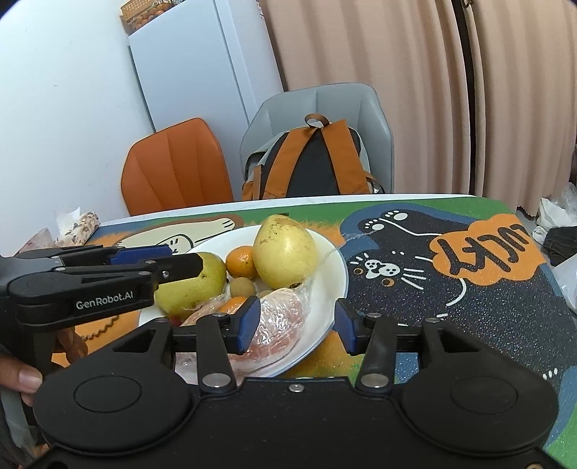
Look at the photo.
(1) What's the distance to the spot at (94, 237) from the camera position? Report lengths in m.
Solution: Around 0.569 m.
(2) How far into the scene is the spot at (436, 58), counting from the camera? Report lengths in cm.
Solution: Around 97.7 cm.
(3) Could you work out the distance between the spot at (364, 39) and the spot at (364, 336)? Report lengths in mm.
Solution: Around 1405 mm.
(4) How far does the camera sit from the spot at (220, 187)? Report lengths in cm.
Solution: Around 101.2 cm.
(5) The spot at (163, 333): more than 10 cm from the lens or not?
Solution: Nope.
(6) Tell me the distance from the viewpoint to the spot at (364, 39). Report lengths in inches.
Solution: Around 40.2 in.
